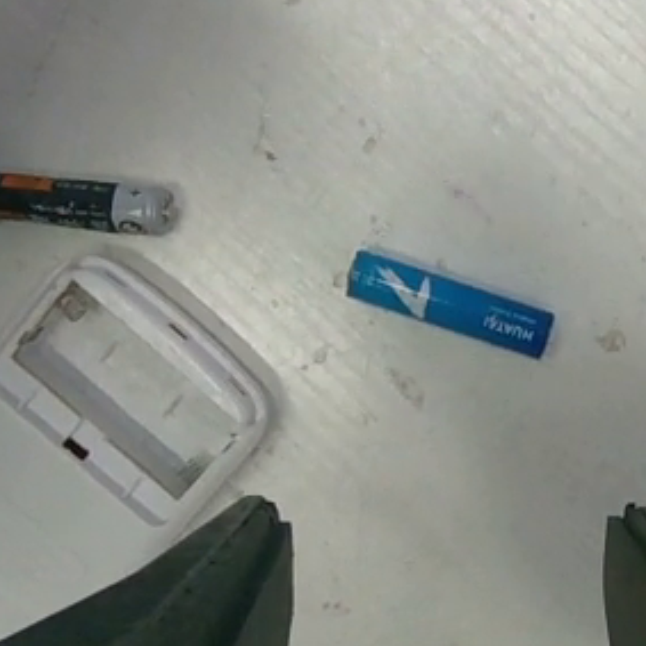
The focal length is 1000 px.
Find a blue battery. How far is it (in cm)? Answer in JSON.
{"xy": [450, 304], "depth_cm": 20.1}
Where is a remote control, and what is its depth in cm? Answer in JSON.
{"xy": [53, 469], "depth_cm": 20.5}
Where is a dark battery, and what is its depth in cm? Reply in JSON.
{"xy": [67, 199], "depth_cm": 19.9}
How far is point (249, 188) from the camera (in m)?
0.206
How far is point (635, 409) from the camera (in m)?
0.213
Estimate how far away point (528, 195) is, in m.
0.204
